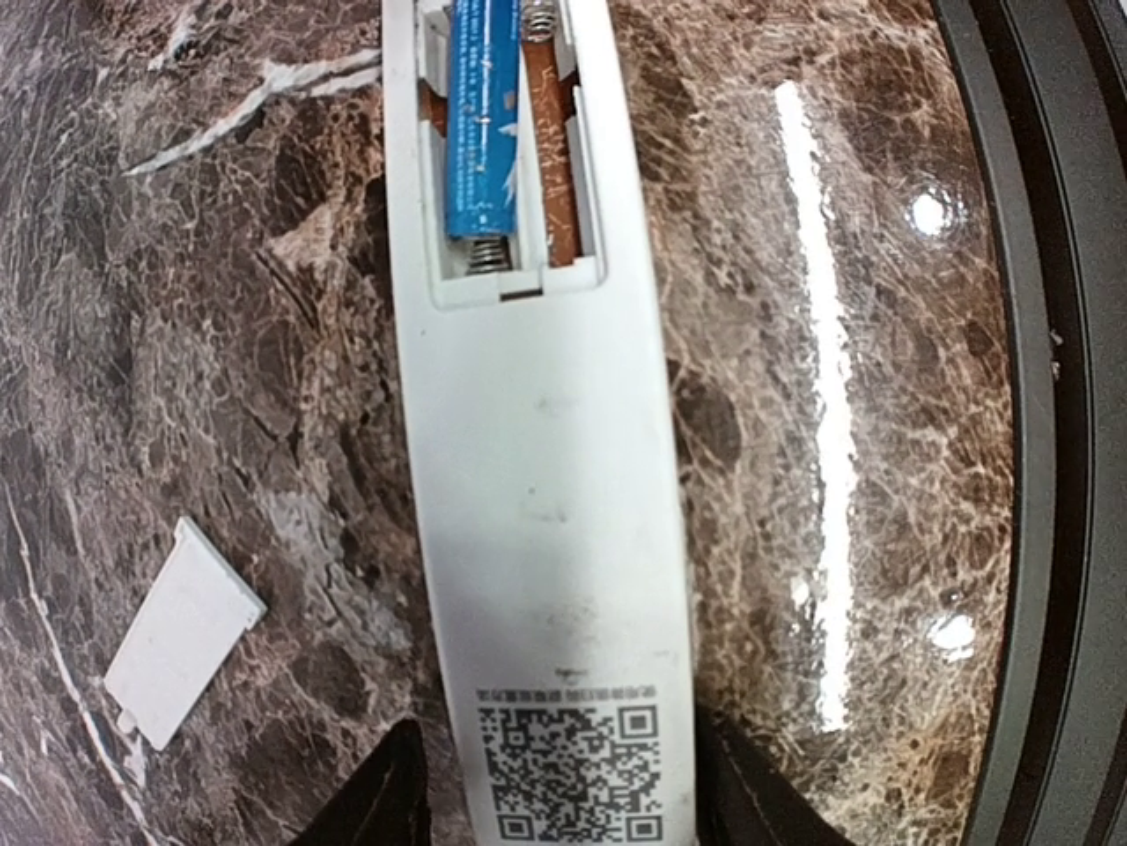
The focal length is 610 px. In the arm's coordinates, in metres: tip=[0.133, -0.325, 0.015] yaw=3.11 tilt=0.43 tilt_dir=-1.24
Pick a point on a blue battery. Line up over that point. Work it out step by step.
Blue battery: at (486, 25)
Where the gripper would land: (569, 728)
Error right in the image ≈ -0.007 m
Error up in the image ≈ 0.113 m
Image right, in the arm's axes = (cos(yaw), sin(yaw)) = (cos(3.11), sin(3.11)) = (-1.000, 0.032)
Image up, in the arm's axes = (-sin(yaw), cos(yaw)) = (-0.032, -1.000)
Move = error right * image right + error up * image up = -0.007 * (-1.000, 0.032) + 0.113 * (-0.032, -1.000) = (0.003, -0.113) m
Target = tip + move = (0.133, -0.325) + (0.003, -0.113) = (0.136, -0.438) m
Distance to move = sqrt(0.003^2 + (-0.113)^2) = 0.113 m
Lined up before the move (within 0.02 m)? 0.113 >= 0.02, so no
